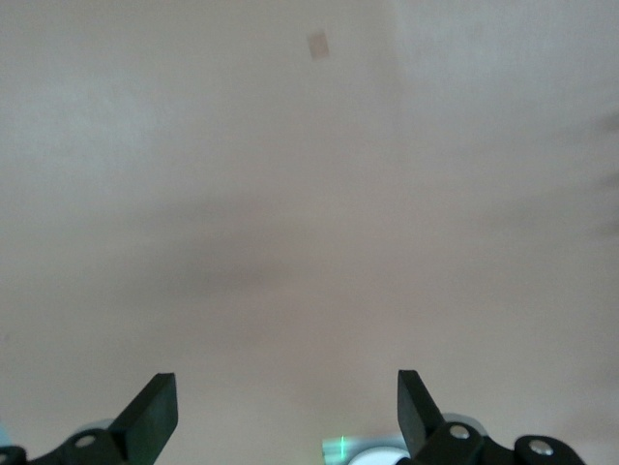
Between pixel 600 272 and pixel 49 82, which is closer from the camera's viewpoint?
pixel 49 82

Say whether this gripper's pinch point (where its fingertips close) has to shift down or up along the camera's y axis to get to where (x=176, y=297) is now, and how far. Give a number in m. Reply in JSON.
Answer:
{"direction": "down", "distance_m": 0.034}

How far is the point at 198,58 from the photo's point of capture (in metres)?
0.490

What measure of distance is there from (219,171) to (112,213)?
17.7 centimetres

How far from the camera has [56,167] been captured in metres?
0.539

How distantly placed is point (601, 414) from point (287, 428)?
0.529 m

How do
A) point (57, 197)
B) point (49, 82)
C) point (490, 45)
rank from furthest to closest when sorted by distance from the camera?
1. point (57, 197)
2. point (49, 82)
3. point (490, 45)

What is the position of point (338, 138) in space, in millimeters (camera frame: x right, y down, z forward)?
(36, -135, 512)

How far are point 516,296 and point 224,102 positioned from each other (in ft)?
1.685

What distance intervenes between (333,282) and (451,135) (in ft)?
0.880

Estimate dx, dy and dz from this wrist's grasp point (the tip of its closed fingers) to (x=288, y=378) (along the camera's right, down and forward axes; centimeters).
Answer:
(-3.0, 17.5, 46.3)

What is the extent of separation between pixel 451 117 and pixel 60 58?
0.528m

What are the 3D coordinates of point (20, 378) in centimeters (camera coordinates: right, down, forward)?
(-50.9, 24.6, 64.8)

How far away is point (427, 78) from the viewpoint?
1.596 ft

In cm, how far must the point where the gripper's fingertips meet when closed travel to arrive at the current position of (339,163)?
39.7

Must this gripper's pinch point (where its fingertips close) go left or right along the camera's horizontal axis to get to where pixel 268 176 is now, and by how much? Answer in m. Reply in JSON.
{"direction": "left", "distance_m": 0.052}

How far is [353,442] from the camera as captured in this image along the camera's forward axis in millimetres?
660

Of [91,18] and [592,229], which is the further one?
[592,229]

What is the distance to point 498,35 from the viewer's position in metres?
0.468

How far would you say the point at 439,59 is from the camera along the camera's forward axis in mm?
479

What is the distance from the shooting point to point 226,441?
67.2 cm

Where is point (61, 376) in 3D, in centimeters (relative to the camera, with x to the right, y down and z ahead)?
(-43.6, 24.2, 64.5)

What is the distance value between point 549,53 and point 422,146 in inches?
7.52

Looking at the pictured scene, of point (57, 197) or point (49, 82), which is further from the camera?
point (57, 197)

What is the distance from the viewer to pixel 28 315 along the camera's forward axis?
2.009ft

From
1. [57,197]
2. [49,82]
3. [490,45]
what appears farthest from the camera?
[57,197]

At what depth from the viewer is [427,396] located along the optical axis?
127 millimetres
